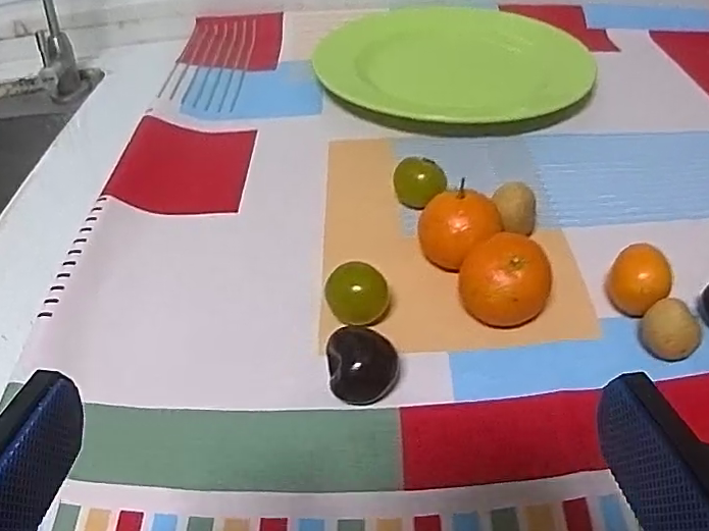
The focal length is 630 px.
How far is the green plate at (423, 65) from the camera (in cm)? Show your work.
Physical size ~ 21.6 cm
Edges: (313, 65), (595, 65)
Size in pixels = 595 - 313 = 282 px
Depth = focal length * physical size / size in pixels = 630 * 21.6 / 282 = 48.3 cm
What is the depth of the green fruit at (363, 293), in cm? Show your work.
Physical size ~ 2.7 cm
Edges: (324, 293), (389, 293)
Size in pixels = 389 - 324 = 65 px
Depth = focal length * physical size / size in pixels = 630 * 2.7 / 65 = 26.2 cm
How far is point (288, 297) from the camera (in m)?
0.292
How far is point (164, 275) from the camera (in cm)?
30.8
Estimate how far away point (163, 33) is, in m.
0.592
